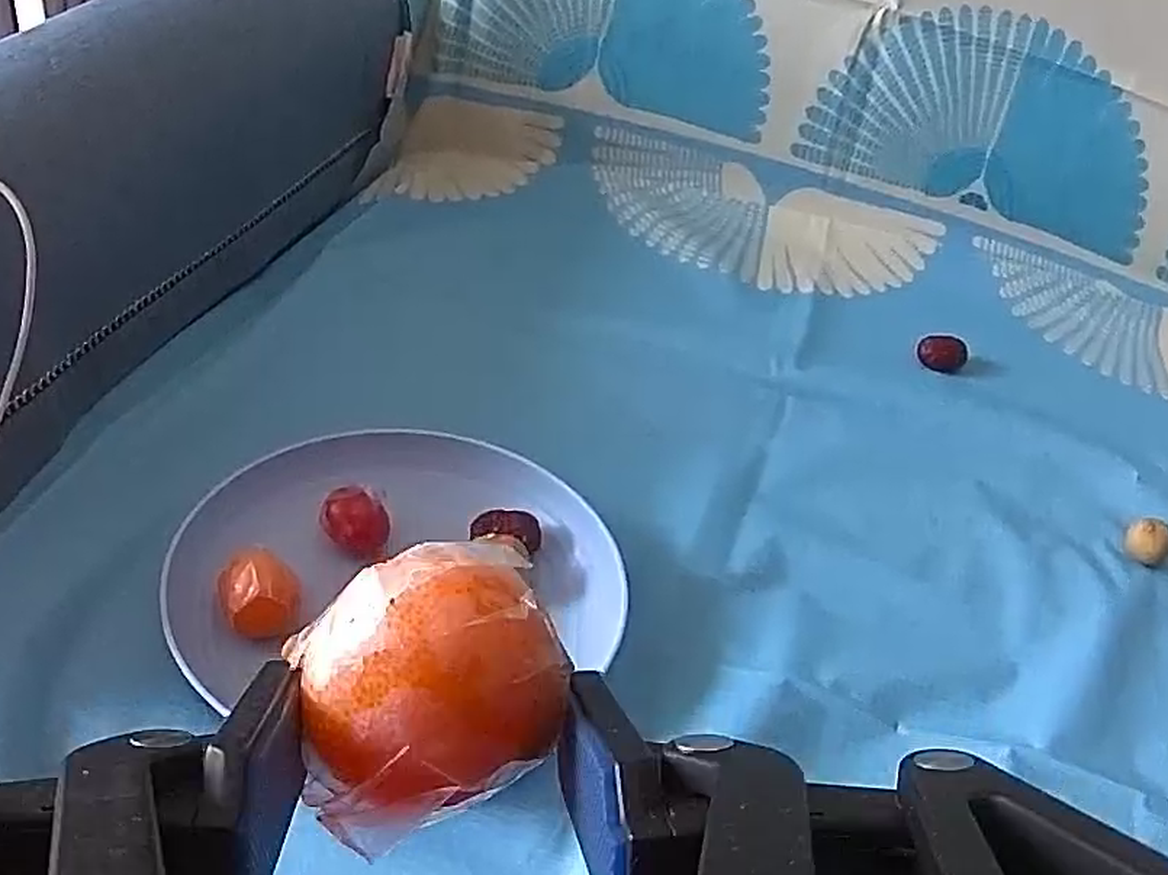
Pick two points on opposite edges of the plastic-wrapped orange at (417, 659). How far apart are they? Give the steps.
Actual span ≈ 3.0 cm
Edges: (374, 565), (478, 791)
Apparent span = √((478 − 374)² + (791 − 565)²) = 249 px
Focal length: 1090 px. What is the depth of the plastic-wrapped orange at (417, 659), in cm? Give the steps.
Depth = focal length × actual span ÷ apparent span = 1090 × 3.0 ÷ 249 = 13.1 cm
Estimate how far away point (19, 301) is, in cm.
49.8
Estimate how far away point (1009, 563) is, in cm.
49.3
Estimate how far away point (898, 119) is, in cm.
71.9
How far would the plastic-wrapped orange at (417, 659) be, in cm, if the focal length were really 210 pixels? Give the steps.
Depth = focal length × actual span ÷ apparent span = 210 × 3.0 ÷ 249 = 2.5 cm
